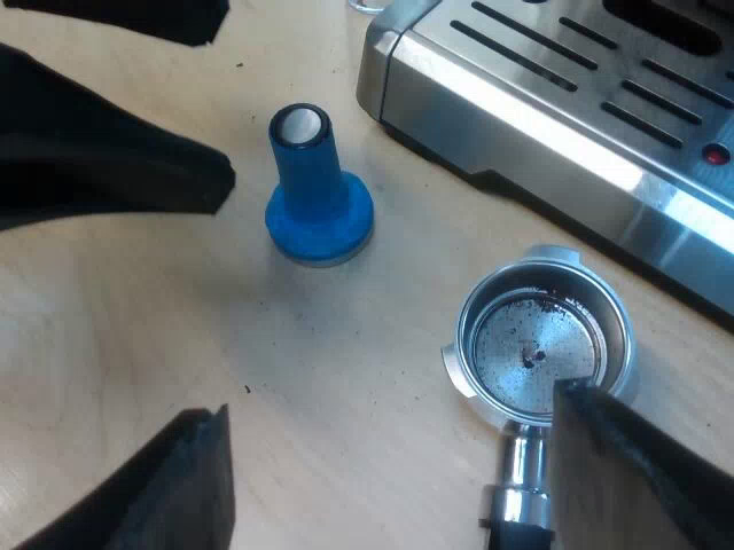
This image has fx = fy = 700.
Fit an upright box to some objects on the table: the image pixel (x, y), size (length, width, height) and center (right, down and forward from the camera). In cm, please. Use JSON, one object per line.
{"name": "blue tamper", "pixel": [319, 214], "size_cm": [4.8, 3.7, 7.0], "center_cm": [-2.3, -3.4, 30.5]}

